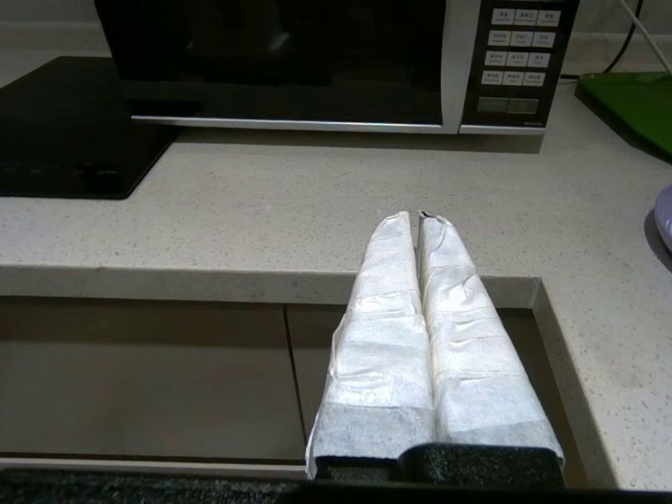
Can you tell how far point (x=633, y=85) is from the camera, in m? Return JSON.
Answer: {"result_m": 0.671}
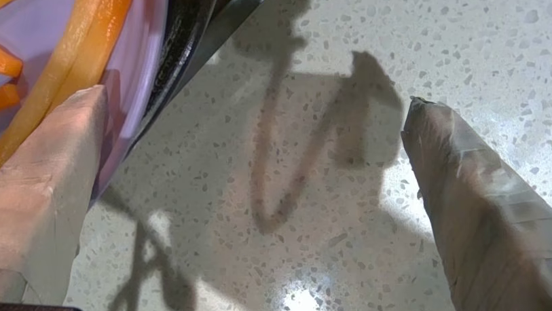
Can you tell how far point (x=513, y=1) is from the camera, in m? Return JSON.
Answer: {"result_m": 0.173}
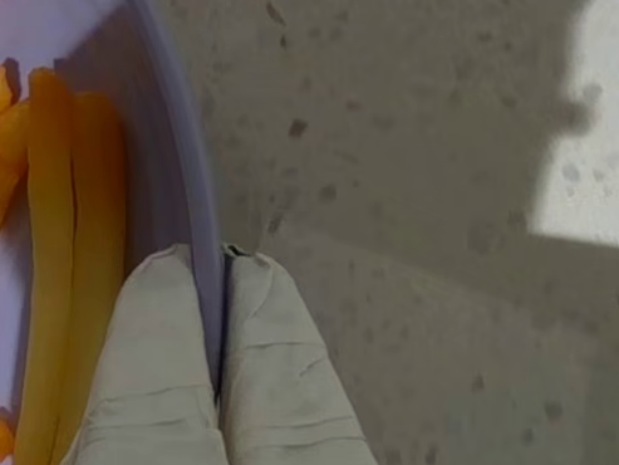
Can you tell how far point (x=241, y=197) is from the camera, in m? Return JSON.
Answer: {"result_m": 0.167}
